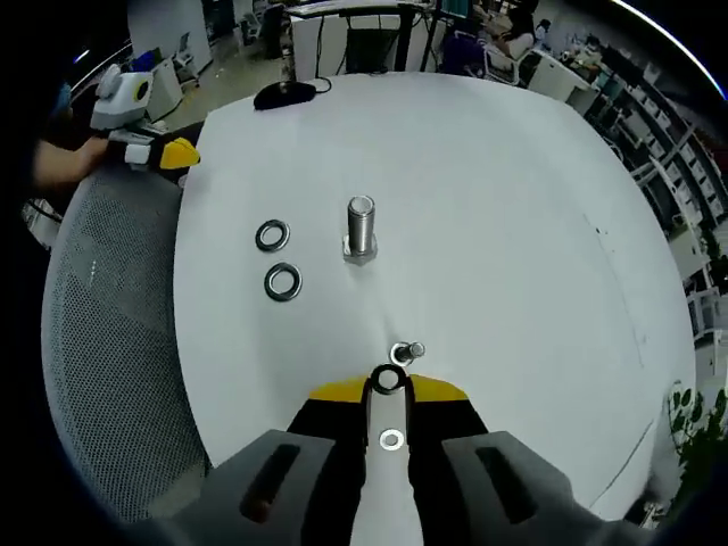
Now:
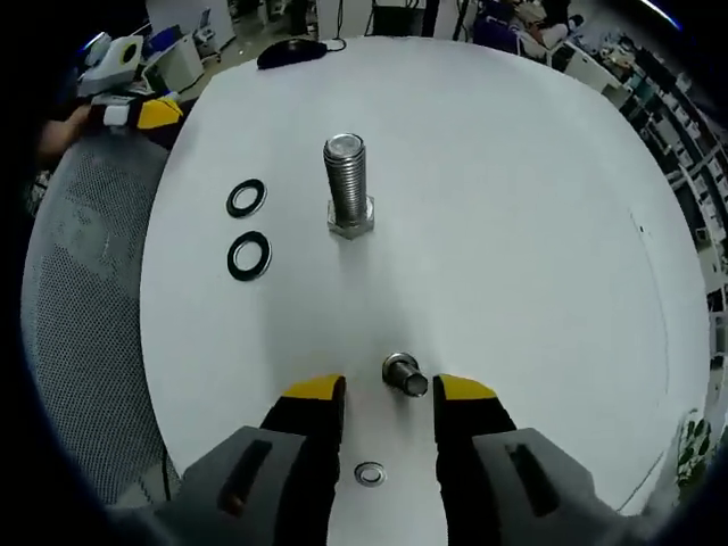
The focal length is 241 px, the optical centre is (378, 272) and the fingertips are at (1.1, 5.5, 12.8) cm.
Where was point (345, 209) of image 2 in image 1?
[358, 245]
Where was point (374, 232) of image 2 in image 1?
[377, 257]
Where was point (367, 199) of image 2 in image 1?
[371, 235]
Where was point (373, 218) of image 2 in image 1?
[377, 248]
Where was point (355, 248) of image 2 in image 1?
[364, 272]
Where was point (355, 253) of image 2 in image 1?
[365, 276]
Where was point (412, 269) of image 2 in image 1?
[406, 283]
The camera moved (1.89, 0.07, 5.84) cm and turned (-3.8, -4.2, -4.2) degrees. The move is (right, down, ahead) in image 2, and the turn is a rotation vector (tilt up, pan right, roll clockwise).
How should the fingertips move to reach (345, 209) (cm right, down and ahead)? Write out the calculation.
Match in image 1: (358, 245)
Lens distortion: small
Corrected for the turn = (358, 245) rotated by (3.8, 4.2, 4.2) degrees = (378, 228)
Disparity in x = 378 - 345 = 33 px
Pixels from centre = 378 - 378 = 0 px
Depth = (focal length * move right - pixels from centre * move ahead) / disparity = (241 * 1.89 - 0 * 5.84) / 33 = (455.49 - 0) / 33 = 455.49 / 33 = 13.8 cm
Right of the camera = (x - centre x) * depth / focal length = (345 - 378) * 13.8 / 241 = -1.9 cm
Down from the camera = (y - centre y) * depth / focal length = (209 - 272) * 13.8 / 241 = -3.6 cm
Offset = (right, down, depth) - fingertips = (-1.9, -3.6, 13.8) - (1.1, 5.5, 12.8) = (-3.0, -9.1, 1.0) cm
If I closed now, would that point be between the fingertips? no
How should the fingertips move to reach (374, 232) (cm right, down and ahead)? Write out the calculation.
Match in image 1: (377, 257)
Lens distortion: small
Corrected for the turn = (377, 257) rotated by (3.8, 4.2, 4.2) degrees = (396, 241)
Disparity in x = 396 - 374 = 22 px
Pixels from centre = 396 - 378 = 18 px
Depth = (focal length * move right - pixels from centre * move ahead) / disparity = (241 * 1.89 - 18 * 5.84) / 22 = (455.49 - 105.12) / 22 = 350.37 / 22 = 15.9 cm
Right of the camera = (x - centre x) * depth / focal length = (374 - 378) * 15.9 / 241 = -0.3 cm
Down from the camera = (y - centre y) * depth / focal length = (232 - 272) * 15.9 / 241 = -2.6 cm
Offset = (right, down, depth) - fingertips = (-0.3, -2.6, 15.9) - (1.1, 5.5, 12.8) = (-1.4, -8.1, 3.1) cm
If I closed now, would that point be between the fingertips? no
